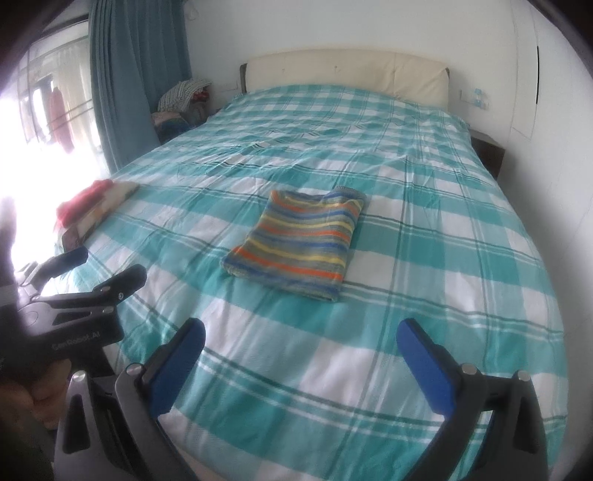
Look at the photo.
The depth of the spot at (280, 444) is 17.0 cm.
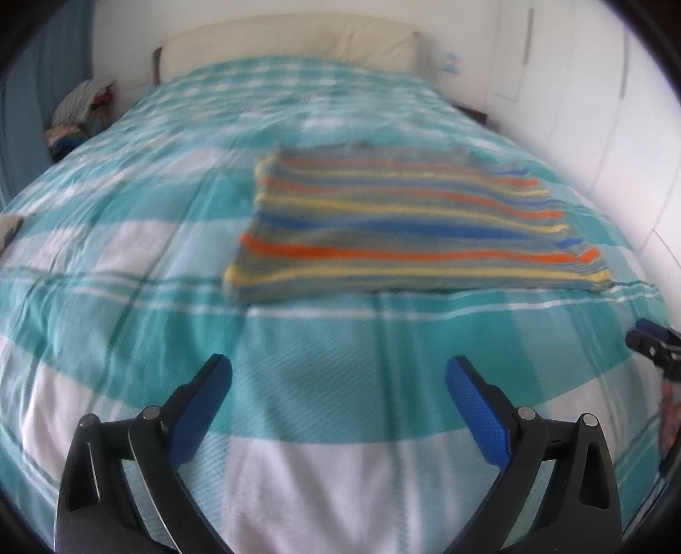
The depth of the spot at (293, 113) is 48.7 cm.
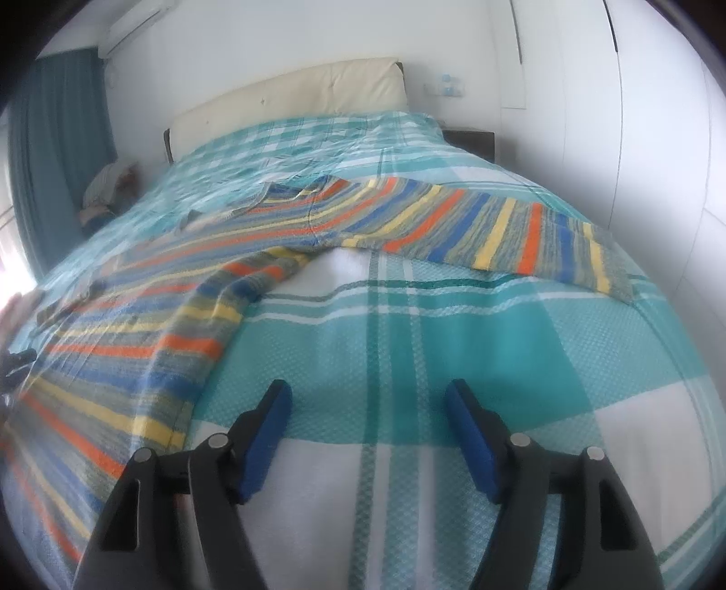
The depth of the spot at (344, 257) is 20.2 cm.
